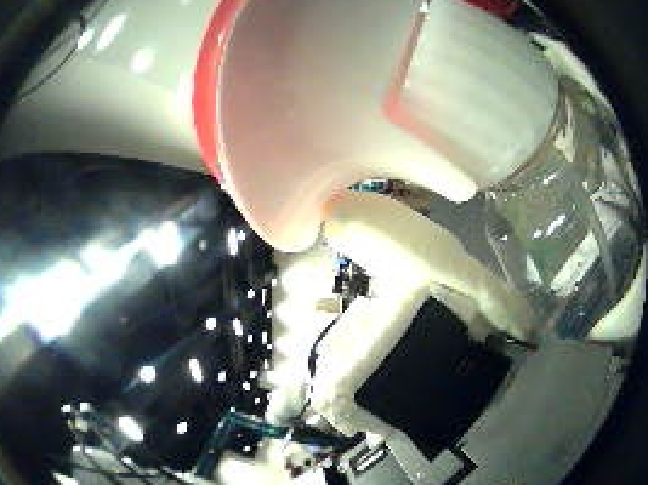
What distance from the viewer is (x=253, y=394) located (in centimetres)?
472.3

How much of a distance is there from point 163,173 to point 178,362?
3.543 m

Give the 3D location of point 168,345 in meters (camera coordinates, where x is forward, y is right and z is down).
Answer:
(2.338, -2.796, 1.832)

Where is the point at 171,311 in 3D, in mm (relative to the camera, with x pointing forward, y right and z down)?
(2518, -2727, 1203)

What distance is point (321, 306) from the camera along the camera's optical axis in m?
5.579

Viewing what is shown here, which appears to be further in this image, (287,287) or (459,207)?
(287,287)

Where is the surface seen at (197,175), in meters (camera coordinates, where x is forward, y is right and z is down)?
(3.165, -2.528, -1.405)

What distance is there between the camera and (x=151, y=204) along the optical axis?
2.233 metres

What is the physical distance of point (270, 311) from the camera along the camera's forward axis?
6.041 metres

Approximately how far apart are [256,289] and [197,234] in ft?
8.374

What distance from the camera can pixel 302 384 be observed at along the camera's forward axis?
439 millimetres

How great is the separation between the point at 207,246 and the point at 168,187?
4.698 feet

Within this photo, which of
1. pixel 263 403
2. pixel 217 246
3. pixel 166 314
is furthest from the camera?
pixel 263 403

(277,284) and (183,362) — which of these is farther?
(277,284)

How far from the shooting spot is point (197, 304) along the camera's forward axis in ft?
10.327

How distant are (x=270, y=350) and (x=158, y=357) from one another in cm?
443.3

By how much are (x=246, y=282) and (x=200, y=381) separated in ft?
9.155

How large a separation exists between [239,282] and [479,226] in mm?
4929

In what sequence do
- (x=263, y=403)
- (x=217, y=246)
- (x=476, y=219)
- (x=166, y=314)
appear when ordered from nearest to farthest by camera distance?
(x=476, y=219) → (x=166, y=314) → (x=217, y=246) → (x=263, y=403)

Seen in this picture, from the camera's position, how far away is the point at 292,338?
5.863 metres

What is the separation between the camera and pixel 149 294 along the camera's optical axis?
2137mm

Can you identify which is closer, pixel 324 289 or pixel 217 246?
pixel 217 246

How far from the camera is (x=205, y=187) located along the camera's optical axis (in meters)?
3.366
